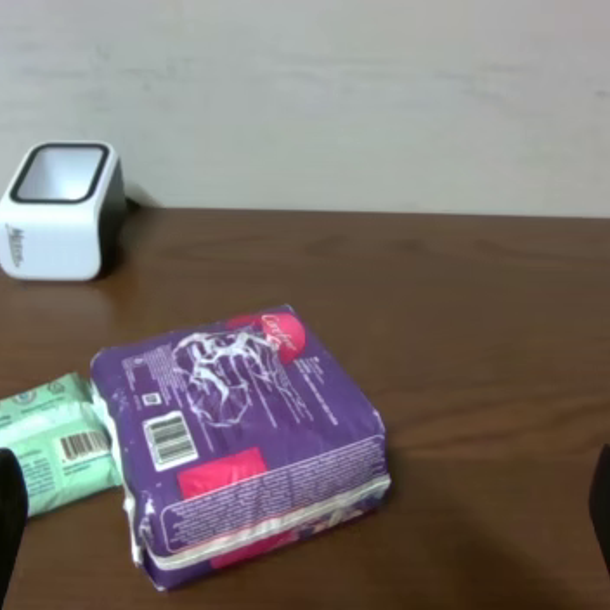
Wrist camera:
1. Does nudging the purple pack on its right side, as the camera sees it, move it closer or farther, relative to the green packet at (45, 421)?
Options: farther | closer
closer
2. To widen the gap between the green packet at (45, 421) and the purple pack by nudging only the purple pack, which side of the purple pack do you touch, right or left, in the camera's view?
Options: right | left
left
